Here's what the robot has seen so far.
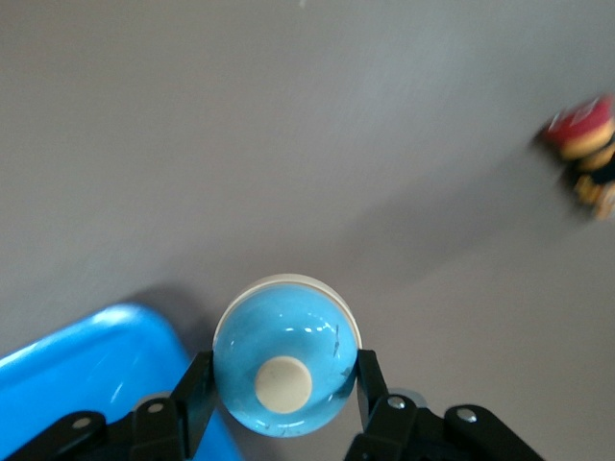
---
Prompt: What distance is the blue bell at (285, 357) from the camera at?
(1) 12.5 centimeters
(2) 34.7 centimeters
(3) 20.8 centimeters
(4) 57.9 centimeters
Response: (1)

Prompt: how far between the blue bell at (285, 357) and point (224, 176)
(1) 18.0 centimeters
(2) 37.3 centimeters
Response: (1)

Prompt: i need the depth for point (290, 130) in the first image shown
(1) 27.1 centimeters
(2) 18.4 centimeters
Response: (1)

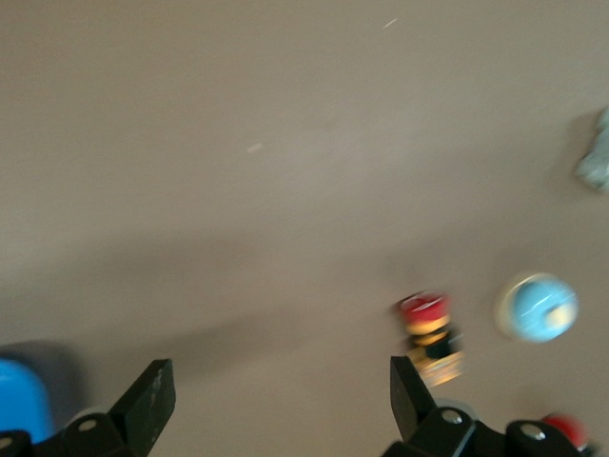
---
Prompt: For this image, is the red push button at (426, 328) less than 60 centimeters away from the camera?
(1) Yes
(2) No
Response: (1)

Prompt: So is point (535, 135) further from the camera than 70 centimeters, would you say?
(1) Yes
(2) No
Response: (2)

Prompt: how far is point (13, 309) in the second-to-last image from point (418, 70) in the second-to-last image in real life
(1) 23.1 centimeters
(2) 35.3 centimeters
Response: (2)

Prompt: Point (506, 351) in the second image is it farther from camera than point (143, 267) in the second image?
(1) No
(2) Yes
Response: (2)

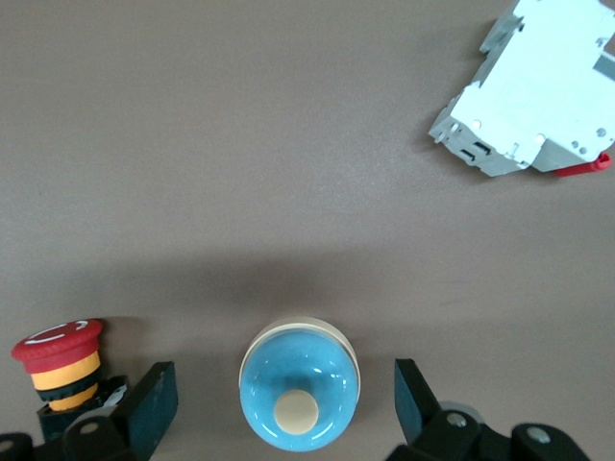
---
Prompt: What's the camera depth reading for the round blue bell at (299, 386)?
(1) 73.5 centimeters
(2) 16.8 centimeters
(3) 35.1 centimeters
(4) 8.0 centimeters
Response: (2)

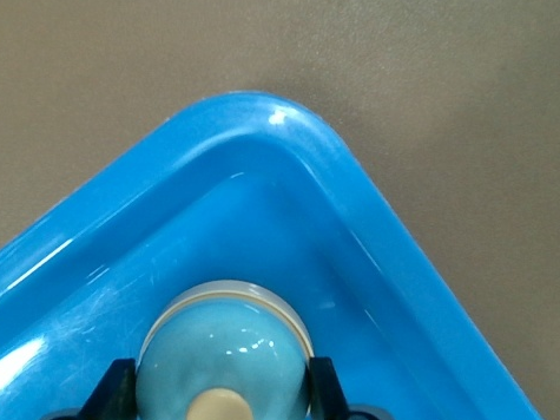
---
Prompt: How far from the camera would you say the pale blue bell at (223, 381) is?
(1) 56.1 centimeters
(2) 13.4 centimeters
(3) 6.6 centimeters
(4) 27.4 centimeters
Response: (2)

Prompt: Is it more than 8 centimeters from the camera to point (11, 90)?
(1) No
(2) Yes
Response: (2)

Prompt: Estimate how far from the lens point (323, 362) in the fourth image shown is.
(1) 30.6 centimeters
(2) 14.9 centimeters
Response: (2)

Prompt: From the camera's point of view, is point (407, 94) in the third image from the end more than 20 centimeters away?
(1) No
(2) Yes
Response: (2)

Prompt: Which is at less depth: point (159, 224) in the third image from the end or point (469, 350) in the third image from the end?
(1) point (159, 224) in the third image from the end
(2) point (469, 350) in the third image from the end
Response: (1)

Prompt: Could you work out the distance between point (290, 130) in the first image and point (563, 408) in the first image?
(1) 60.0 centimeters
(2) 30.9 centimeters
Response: (2)

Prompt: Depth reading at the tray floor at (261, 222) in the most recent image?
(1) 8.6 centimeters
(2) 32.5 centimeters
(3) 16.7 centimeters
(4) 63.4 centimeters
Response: (3)

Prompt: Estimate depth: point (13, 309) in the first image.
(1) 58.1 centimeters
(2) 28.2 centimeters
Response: (2)

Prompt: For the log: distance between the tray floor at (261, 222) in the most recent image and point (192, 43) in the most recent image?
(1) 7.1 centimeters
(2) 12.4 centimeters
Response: (1)

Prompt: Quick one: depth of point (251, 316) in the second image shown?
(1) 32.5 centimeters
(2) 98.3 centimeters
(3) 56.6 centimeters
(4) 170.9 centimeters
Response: (1)

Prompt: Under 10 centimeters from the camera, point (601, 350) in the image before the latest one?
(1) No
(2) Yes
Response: (1)

